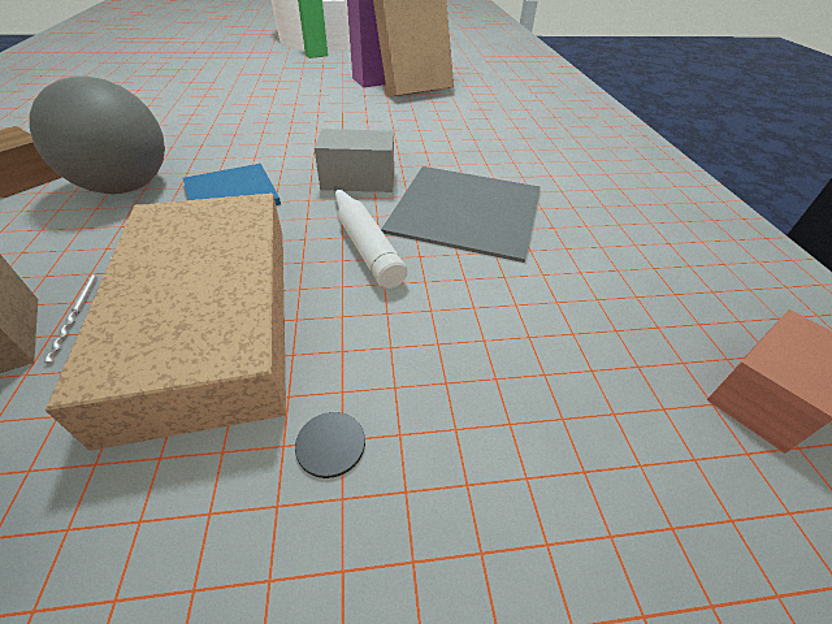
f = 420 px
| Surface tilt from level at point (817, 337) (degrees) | 0° |
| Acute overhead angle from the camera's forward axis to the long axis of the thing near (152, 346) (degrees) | 15° |
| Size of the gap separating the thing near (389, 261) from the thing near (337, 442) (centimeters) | 7.3 centimetres |
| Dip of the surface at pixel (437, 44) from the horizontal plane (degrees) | 69° |
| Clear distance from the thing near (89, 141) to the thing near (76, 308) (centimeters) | 6.9 centimetres |
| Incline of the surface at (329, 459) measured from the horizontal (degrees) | 0° |
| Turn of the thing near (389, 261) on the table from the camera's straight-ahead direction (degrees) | 27° |
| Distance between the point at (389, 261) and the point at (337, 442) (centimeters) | 9.2 centimetres |
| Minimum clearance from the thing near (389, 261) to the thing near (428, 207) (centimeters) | 0.6 centimetres |
